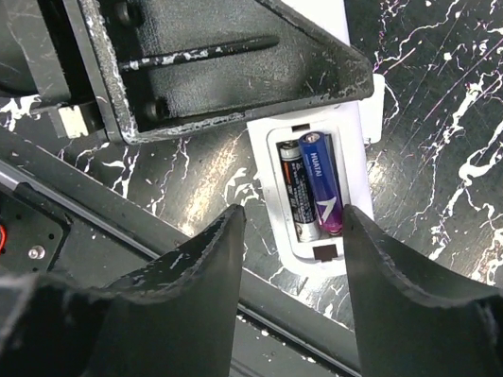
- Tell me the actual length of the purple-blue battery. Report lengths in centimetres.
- Approximately 4.3 centimeters
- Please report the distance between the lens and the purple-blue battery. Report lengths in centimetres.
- Approximately 13.6 centimeters
